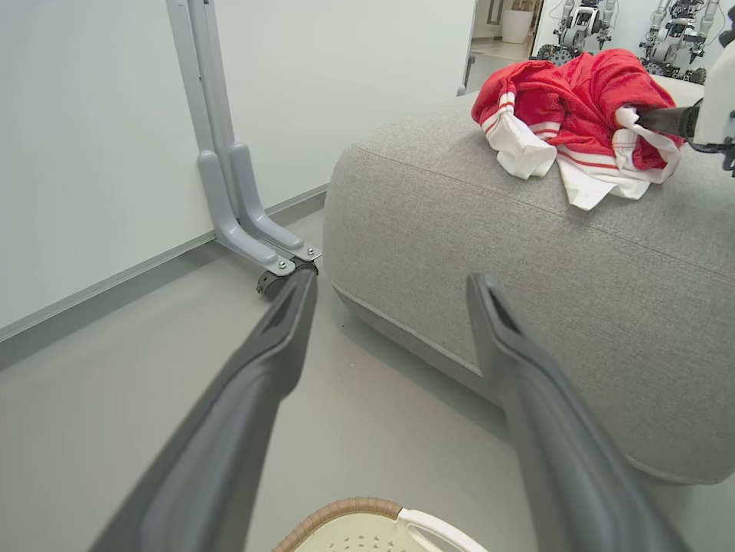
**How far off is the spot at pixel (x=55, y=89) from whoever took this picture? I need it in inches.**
18.7 in

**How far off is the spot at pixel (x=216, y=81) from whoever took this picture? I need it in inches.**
25.1 in

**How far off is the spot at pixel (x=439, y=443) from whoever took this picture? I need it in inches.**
20.2 in

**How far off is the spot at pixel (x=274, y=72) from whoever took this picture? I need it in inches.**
28.3 in

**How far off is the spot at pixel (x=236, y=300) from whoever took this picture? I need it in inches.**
28.0 in

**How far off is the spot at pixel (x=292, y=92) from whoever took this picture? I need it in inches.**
30.4 in

